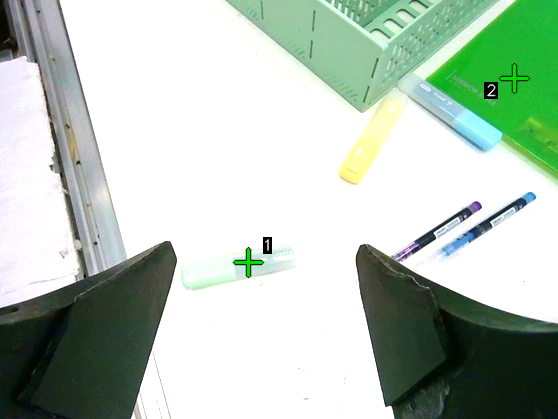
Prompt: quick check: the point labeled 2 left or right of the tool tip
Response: right

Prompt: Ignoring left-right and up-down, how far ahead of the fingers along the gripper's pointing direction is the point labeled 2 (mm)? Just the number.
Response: 272

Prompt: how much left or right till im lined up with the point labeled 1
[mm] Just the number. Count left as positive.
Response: 21

